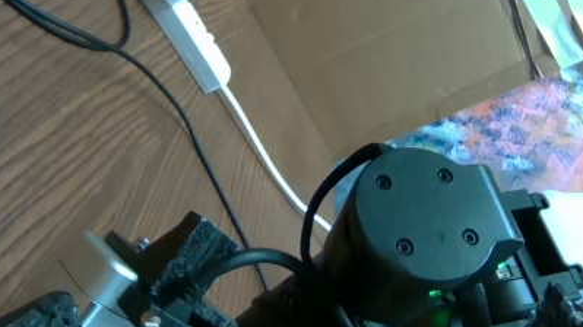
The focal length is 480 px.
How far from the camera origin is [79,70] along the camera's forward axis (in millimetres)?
346

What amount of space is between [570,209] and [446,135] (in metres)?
0.78

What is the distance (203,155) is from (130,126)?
0.10 meters

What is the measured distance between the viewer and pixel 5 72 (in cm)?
28.3

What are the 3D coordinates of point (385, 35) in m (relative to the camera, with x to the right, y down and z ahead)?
(0.179, -0.244, 0.893)

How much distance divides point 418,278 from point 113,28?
13.87 inches

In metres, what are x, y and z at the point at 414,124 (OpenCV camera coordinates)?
(0.260, -0.082, 0.990)

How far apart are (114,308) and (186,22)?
0.40 meters

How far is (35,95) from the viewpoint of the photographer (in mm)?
299

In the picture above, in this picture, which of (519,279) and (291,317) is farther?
(519,279)

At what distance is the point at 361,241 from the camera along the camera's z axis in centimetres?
17.1

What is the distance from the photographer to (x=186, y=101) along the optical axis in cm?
48.5

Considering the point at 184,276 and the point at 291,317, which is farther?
the point at 291,317

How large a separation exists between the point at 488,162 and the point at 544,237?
85.0cm

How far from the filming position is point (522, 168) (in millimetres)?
1044

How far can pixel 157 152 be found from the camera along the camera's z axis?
1.312ft

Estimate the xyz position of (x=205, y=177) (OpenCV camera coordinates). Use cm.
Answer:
(-8.2, 1.3, 45.8)

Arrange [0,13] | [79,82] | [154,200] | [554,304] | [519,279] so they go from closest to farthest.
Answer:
[554,304] < [519,279] < [0,13] < [79,82] < [154,200]

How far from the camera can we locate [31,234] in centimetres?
25.7

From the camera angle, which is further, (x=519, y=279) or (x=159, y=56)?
(x=159, y=56)

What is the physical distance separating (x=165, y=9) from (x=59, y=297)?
0.44 meters

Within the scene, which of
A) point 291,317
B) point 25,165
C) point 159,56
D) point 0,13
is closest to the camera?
point 291,317

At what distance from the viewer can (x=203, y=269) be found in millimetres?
175
